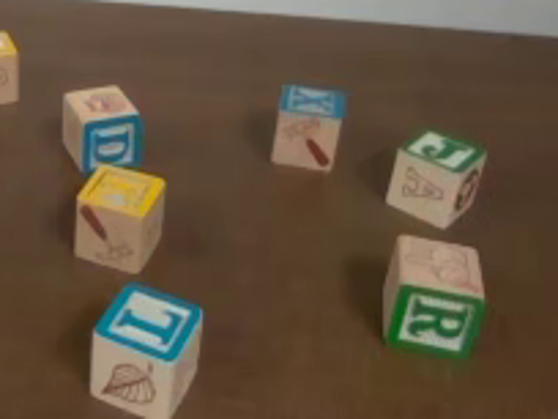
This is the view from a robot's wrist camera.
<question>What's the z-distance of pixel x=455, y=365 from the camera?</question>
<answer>about 0.372 m</answer>
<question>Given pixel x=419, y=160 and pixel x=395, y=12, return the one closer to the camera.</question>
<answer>pixel x=419, y=160</answer>
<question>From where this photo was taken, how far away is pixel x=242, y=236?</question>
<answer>about 0.415 m</answer>
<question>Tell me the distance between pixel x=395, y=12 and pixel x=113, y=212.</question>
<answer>about 0.335 m</answer>
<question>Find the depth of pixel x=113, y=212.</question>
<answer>about 0.361 m</answer>
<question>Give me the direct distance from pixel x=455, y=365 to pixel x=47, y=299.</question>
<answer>about 0.158 m</answer>
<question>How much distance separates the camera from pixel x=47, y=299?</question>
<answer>about 0.358 m</answer>
